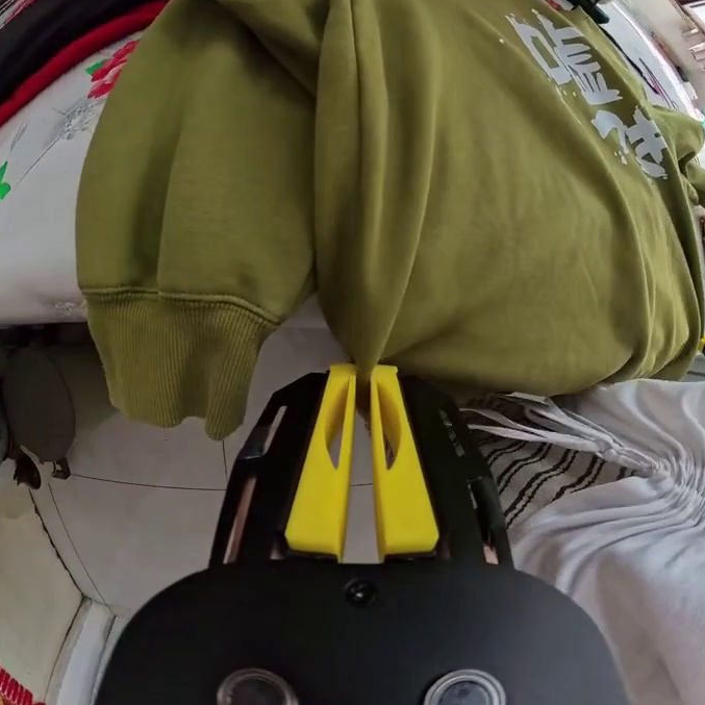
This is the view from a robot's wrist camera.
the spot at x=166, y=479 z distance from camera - 87 cm.
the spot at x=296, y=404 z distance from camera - 10 cm.
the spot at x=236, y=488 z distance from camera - 7 cm.
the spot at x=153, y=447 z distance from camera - 86 cm.
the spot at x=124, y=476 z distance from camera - 82 cm.
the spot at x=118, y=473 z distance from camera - 81 cm.
